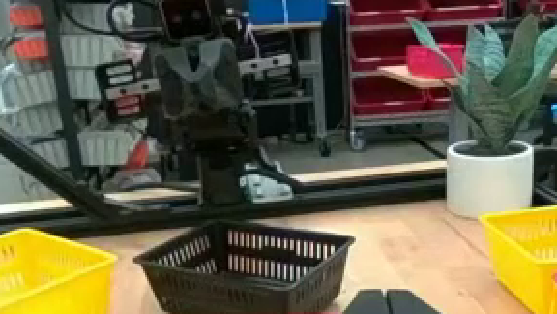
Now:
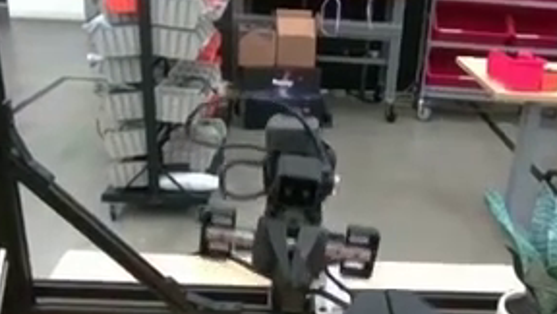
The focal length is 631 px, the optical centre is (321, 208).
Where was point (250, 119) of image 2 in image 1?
[184, 172]
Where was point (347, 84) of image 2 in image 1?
[278, 130]
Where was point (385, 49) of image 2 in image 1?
[309, 86]
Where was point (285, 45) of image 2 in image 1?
hidden
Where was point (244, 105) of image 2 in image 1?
[177, 160]
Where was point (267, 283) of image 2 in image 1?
[197, 194]
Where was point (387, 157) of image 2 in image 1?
hidden
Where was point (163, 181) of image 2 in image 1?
hidden
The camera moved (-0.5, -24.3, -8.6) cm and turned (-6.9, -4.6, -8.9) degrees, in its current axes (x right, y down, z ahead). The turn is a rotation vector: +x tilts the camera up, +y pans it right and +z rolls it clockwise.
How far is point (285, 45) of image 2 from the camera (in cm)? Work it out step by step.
Match in image 1: hidden, so can't triangulate
Depth ≈ 393.8 cm
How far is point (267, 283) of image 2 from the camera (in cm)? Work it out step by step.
Match in image 1: (197, 194)
Lens distortion: small
Corrected for the turn = (197, 194) rotated by (6.9, 4.6, 8.9) degrees = (257, 103)
Shift in y = 103 − 283 = -180 px
Pixels from centre = 103 − 208 = -105 px
Depth = (focal length × move down − pixels from centre × move ahead) ÷ shift = (631 × (-24.3) − (-105) × (-8.6)) ÷ (-180) = (-15333.3 − 903) ÷ (-180) = -16236.3 ÷ (-180) = 90.2 cm
